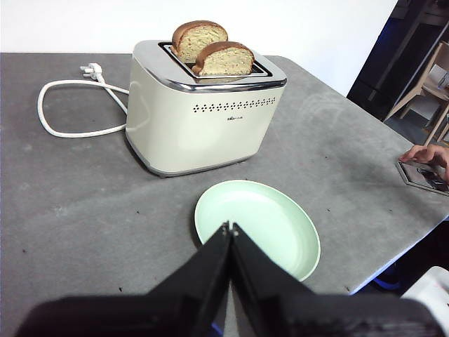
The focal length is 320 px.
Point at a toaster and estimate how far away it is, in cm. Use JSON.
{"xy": [192, 123], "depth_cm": 47.2}
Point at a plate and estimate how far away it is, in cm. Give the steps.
Position in the image: (271, 219)
Opposite edges: (199, 200), (320, 247)
Size in pixels = sqrt((320 - 199)^2 + (247 - 200)^2) = 130 px
True size ≈ 20.1 cm
Depth = focal length * true size / size in pixels = 320 * 20.1 / 130 = 49.5 cm
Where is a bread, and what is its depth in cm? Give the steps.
Position in the image: (193, 35)
Opposite edges: (174, 53), (216, 24)
Size in pixels = sqrt((216 - 174)^2 + (53 - 24)^2) = 51 px
True size ≈ 8.6 cm
Depth = focal length * true size / size in pixels = 320 * 8.6 / 51 = 54.0 cm
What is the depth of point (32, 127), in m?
0.550
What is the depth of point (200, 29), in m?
0.503
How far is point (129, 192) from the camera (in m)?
0.498
